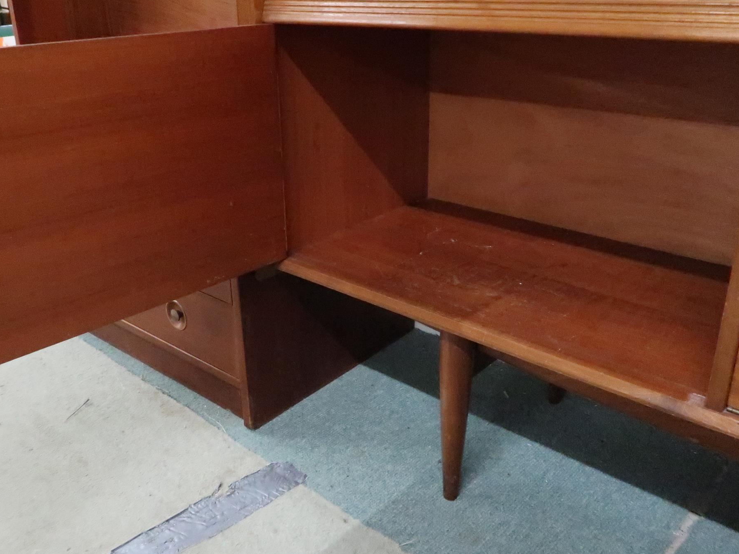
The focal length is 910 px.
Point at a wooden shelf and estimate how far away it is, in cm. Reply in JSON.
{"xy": [534, 291], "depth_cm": 96.2}
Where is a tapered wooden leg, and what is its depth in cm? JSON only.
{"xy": [454, 405], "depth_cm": 97.8}
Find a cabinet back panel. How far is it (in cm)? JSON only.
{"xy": [599, 135], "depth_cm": 107.4}
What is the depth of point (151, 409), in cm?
121.7
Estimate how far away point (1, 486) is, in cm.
107.6
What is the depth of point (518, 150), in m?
1.15
